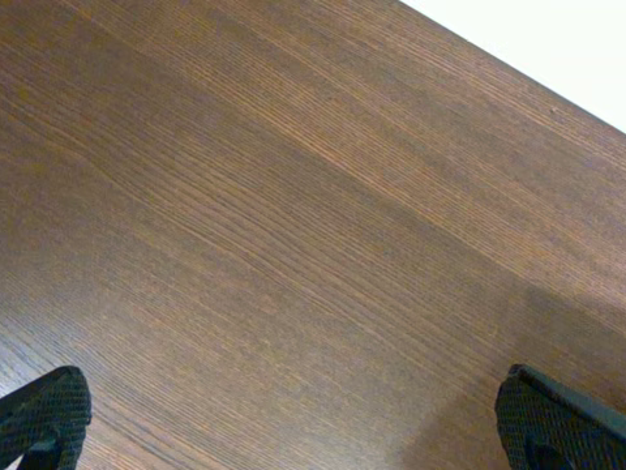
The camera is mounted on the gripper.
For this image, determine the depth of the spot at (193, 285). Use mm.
Roughly 337 mm from the viewpoint.
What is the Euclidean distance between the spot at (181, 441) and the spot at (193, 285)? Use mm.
123 mm or so.
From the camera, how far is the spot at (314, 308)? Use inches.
I'd say 13.4 in.
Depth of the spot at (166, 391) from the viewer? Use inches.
13.0 in.
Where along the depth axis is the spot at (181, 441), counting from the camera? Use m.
0.328 m or so.
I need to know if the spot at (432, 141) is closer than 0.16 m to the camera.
No.
